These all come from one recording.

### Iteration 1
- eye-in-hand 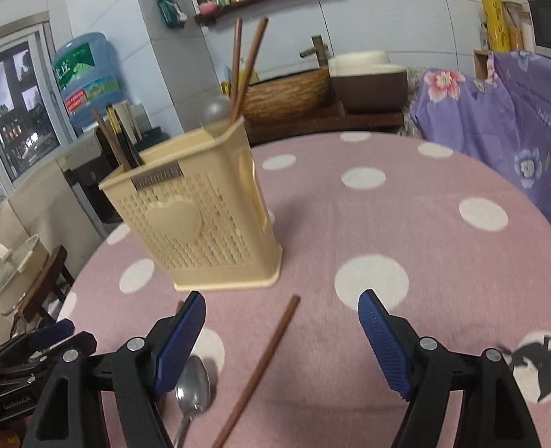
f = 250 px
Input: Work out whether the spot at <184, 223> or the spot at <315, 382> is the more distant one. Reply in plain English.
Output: The spot at <184, 223> is further.
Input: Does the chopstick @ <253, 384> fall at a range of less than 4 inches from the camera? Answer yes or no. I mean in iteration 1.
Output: No
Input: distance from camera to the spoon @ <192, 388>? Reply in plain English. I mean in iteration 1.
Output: Maybe 6.3 inches.

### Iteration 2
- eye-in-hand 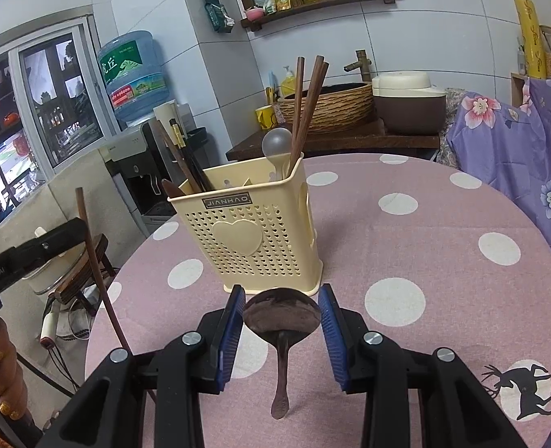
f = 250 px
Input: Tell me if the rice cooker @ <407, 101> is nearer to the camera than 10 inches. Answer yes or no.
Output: No
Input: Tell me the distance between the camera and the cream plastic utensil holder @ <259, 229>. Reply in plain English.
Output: I'd estimate 9.6 inches.
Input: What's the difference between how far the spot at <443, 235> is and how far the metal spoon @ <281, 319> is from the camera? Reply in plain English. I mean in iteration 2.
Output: 7.5 inches farther.
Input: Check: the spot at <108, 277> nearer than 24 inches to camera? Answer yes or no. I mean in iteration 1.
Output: Yes
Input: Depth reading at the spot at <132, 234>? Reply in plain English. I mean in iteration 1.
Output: Somewhere near 17.4 inches.
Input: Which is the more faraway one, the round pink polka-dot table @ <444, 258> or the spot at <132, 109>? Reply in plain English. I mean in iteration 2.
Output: The spot at <132, 109>.
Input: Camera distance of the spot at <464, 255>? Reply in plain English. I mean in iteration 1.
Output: About 7.9 inches from the camera.
